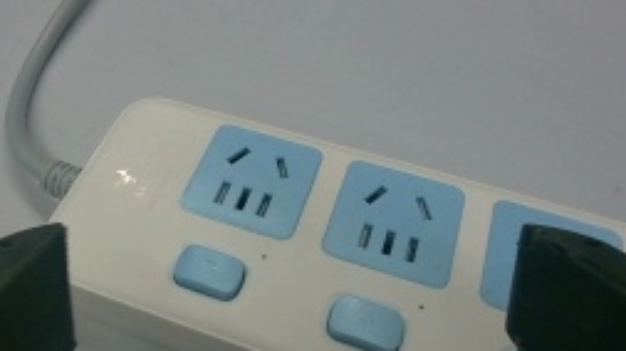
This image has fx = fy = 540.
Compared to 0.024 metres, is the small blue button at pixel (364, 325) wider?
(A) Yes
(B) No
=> B
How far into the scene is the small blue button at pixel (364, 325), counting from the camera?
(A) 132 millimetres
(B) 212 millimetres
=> A
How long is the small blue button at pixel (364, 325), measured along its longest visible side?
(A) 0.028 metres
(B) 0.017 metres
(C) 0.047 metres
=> B
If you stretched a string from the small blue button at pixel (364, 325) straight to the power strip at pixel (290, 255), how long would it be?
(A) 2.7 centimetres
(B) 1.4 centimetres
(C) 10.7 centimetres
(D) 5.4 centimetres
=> A
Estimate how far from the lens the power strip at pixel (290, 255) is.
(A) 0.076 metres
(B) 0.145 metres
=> B
